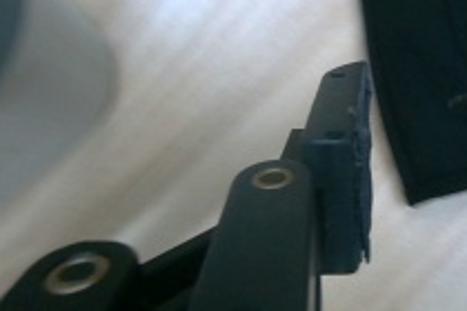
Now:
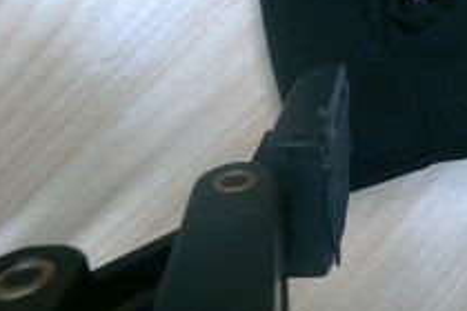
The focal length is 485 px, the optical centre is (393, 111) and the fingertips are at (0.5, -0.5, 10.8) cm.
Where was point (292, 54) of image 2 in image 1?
[392, 74]
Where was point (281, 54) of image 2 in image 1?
[383, 75]
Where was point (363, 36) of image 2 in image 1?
[454, 61]
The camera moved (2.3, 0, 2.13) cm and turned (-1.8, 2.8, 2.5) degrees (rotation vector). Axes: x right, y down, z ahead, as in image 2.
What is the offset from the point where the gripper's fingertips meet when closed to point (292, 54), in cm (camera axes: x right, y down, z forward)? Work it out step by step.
In image 1: (392, 74)
Lens distortion: small
With the camera's turn undone = (392, 74) rotated by (1.8, -2.8, -2.5) degrees = (366, 59)
Disparity in x = 366 − 292 = 74 px
Pixels from centre = 366 − 393 = -27 px
Depth = (focal length × move right − pixels from centre × move ahead) ÷ disparity = (485 × 2.3 − (-27) × 2.13) ÷ 74 = (1115.5 − (-57.51)) ÷ 74 = 1173.01 ÷ 74 = 15.9 cm
Right of the camera = (x − centre x) × depth ÷ focal length = (292 − 393) × 15.9 ÷ 485 = -3.3 cm
Down from the camera = (y − centre y) × depth ÷ focal length = (54 − 111) × 15.9 ÷ 485 = -1.9 cm
From the fingertips = (right, down, depth) − fingertips = (-3.3, -1.9, 15.9) − (0.5, -0.5, 10.8) = (-3.8, -1.4, 5.1) cm
Would closing now pinch that exact spot? no
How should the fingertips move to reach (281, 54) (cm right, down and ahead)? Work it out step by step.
In image 1: (383, 75)
Lens distortion: small
With the camera's turn undone = (383, 75) rotated by (1.8, -2.8, -2.5) degrees = (357, 61)
Disparity in x = 357 − 281 = 76 px
Pixels from centre = 357 − 393 = -36 px
Depth = (focal length × move right − pixels from centre × move ahead) ÷ disparity = (485 × 2.3 − (-36) × 2.13) ÷ 76 = (1115.5 − (-76.68)) ÷ 76 = 1192.18 ÷ 76 = 15.7 cm
Right of the camera = (x − centre x) × depth ÷ focal length = (281 − 393) × 15.7 ÷ 485 = -3.6 cm
Down from the camera = (y − centre y) × depth ÷ focal length = (54 − 111) × 15.7 ÷ 485 = -1.8 cm
From the fingertips = (right, down, depth) − fingertips = (-3.6, -1.8, 15.7) − (0.5, -0.5, 10.8) = (-4.1, -1.3, 4.9) cm
Would closing now pinch that exact spot? no
